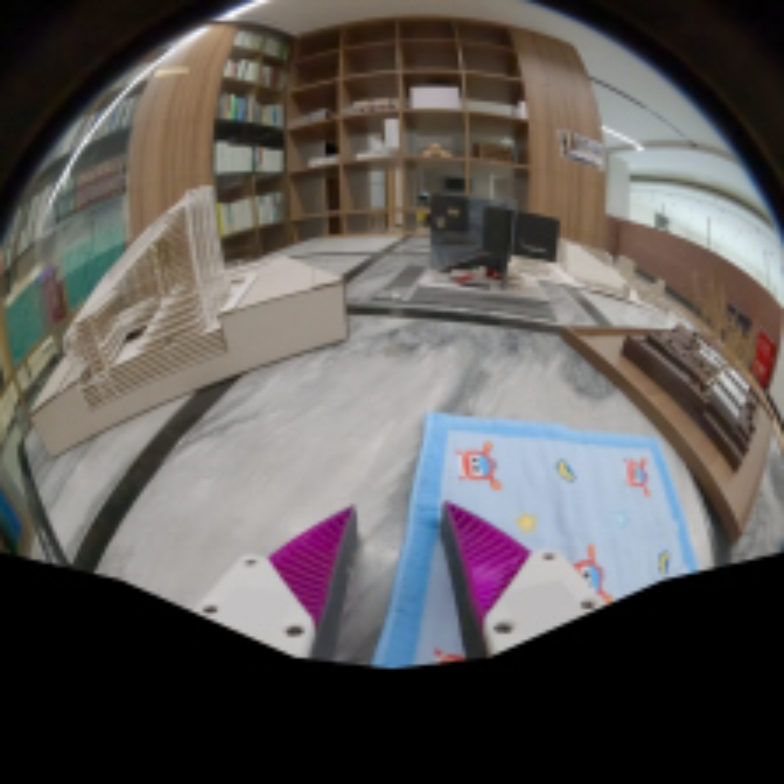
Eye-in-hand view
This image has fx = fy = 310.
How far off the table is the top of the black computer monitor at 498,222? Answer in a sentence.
Its top is 7.2 inches up.

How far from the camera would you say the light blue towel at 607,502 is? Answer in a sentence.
The light blue towel at 607,502 sits about 7.4 inches away.

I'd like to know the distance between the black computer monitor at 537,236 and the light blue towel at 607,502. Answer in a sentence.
They're about 20.0 inches apart.

